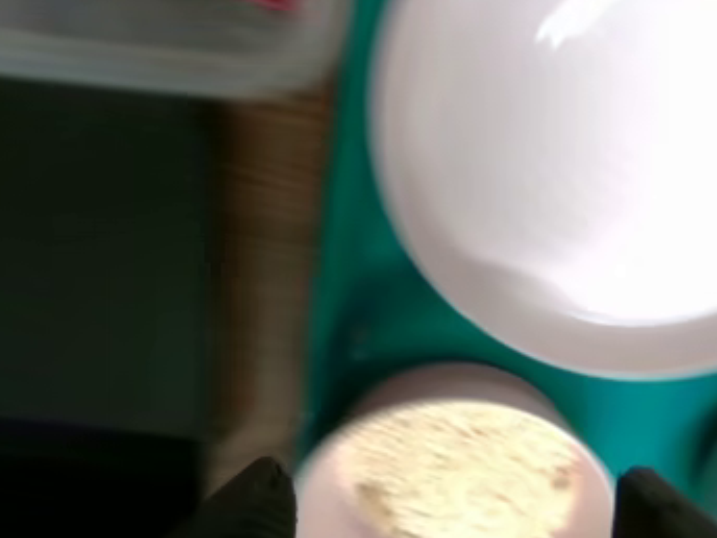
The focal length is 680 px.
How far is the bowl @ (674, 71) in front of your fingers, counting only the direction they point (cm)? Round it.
16 centimeters
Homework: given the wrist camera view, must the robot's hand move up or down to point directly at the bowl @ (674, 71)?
up
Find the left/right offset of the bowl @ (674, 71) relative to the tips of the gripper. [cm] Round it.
right: 7 centimeters
